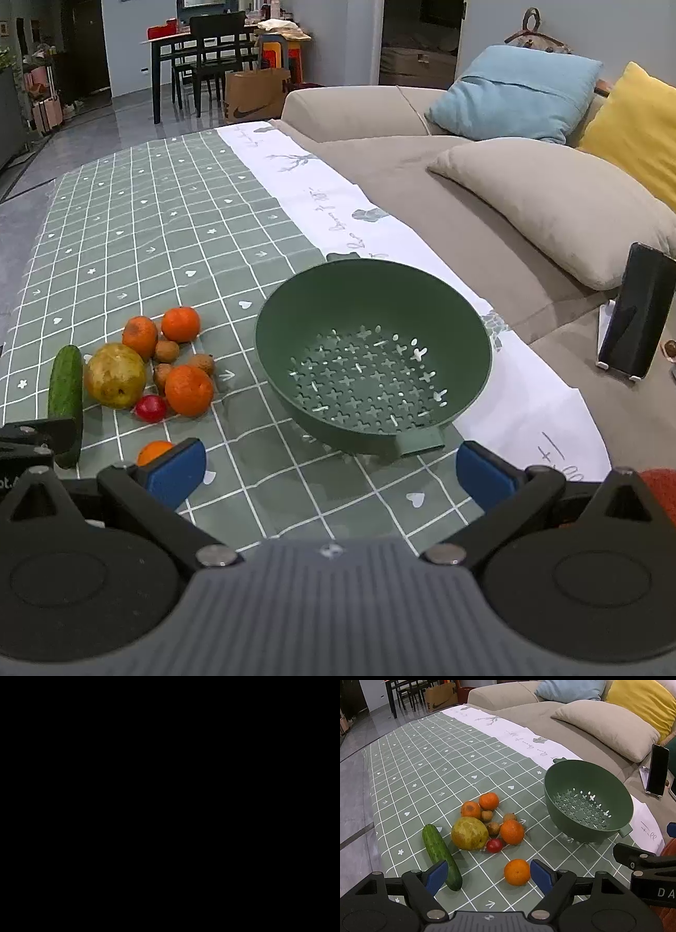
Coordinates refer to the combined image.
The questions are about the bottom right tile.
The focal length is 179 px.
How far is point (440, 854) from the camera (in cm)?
29.7
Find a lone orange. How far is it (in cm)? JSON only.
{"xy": [517, 872], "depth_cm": 26.6}
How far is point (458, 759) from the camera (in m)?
0.526
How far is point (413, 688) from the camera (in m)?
2.239
